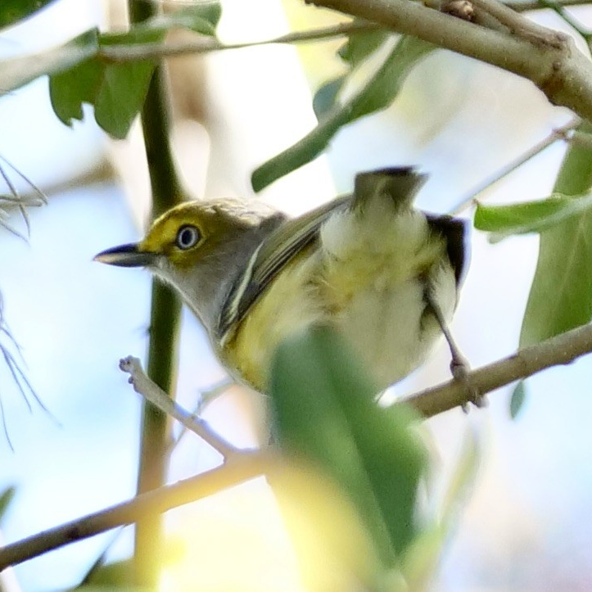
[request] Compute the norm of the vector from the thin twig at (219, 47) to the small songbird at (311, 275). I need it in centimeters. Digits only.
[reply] 9.0
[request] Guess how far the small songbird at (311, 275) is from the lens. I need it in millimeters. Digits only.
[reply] 403
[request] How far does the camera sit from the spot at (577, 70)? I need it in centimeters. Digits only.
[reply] 27.1
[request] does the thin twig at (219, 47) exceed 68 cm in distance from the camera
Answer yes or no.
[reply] No
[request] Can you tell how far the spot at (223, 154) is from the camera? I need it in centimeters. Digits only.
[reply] 49.9
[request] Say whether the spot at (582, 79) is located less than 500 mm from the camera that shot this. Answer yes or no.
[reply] Yes
